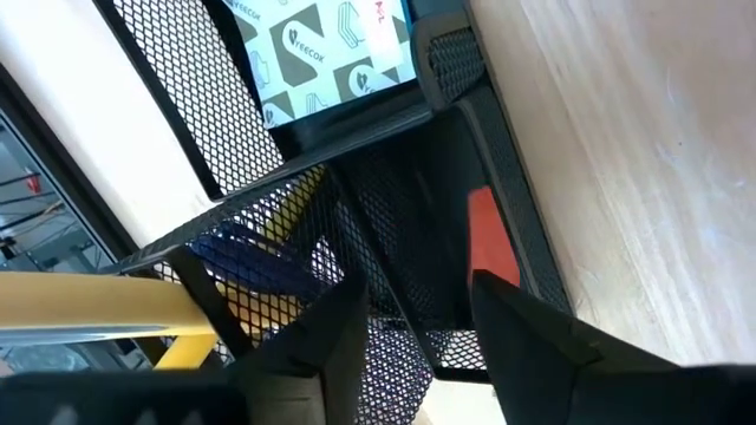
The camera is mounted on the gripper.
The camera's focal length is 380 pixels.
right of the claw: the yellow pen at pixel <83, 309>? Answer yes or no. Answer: no
